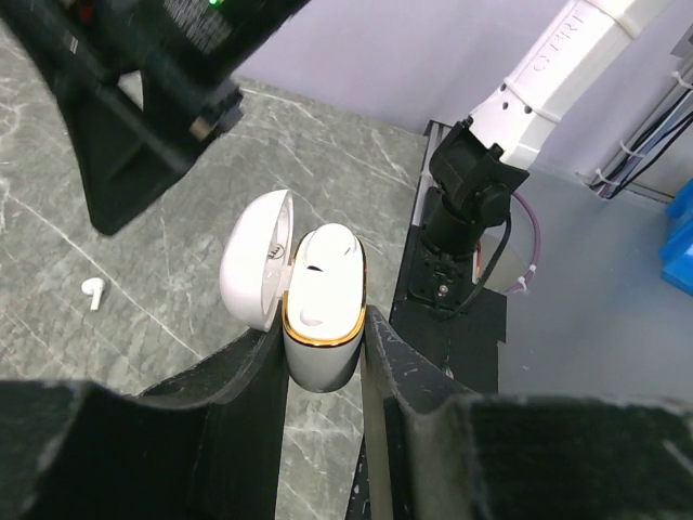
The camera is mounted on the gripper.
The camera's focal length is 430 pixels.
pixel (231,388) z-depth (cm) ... 7.6
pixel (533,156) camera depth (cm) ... 39.0
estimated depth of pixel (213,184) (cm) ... 50.7
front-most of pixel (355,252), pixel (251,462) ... pixel (251,462)
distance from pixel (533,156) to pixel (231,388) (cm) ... 38.8
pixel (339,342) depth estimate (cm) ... 10.7
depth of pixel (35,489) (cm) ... 3.0
